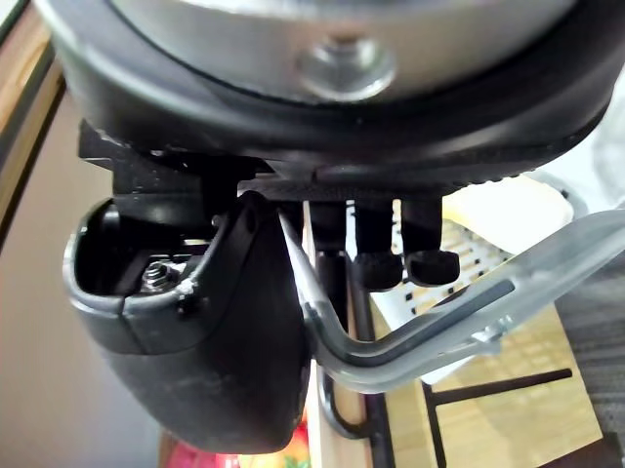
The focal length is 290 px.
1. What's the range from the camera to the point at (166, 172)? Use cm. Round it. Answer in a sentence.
The point at (166, 172) is at a depth of 6 cm.
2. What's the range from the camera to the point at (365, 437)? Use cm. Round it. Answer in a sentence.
The point at (365, 437) is at a depth of 30 cm.
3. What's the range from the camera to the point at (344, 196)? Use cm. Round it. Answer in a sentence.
The point at (344, 196) is at a depth of 9 cm.
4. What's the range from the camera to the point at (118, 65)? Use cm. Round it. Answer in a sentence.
The point at (118, 65) is at a depth of 4 cm.
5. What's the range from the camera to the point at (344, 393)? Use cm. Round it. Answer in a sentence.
The point at (344, 393) is at a depth of 30 cm.
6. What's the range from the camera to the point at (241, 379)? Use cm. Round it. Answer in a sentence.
The point at (241, 379) is at a depth of 6 cm.
